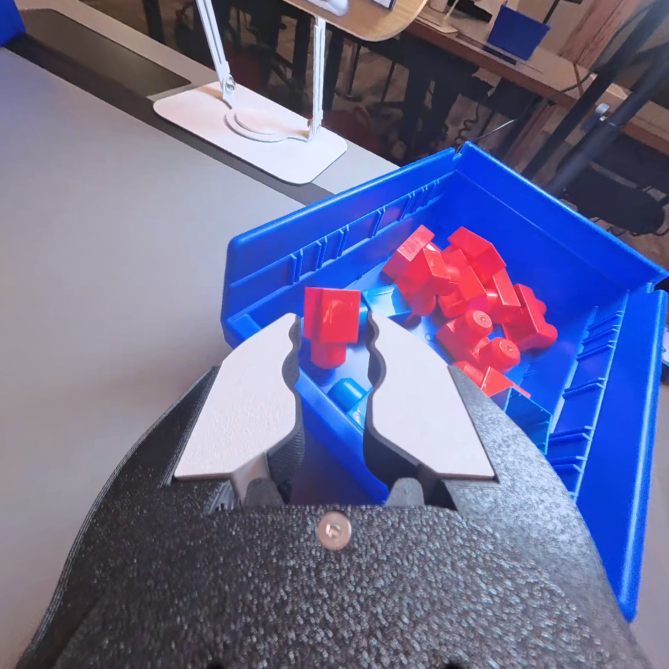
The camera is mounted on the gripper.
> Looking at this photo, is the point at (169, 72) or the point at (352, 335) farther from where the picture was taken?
The point at (169, 72).
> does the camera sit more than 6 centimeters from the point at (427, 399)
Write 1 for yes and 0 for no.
1
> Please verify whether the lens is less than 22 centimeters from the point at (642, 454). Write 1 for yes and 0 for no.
1
